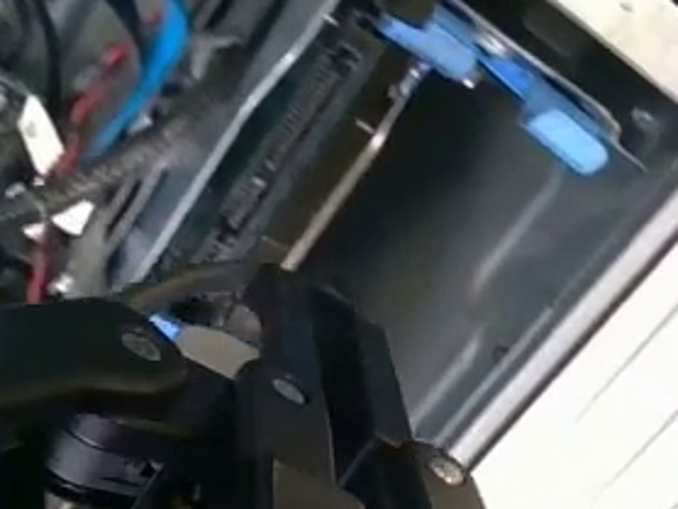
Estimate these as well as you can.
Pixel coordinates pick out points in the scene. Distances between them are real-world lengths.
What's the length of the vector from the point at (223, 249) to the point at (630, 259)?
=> About 74 mm
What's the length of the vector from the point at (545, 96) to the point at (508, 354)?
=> About 51 mm
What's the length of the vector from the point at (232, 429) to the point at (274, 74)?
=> About 81 mm
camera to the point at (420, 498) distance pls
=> About 112 mm
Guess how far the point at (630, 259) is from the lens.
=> About 180 mm
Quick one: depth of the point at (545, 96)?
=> About 174 mm
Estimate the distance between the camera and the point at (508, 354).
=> About 194 mm
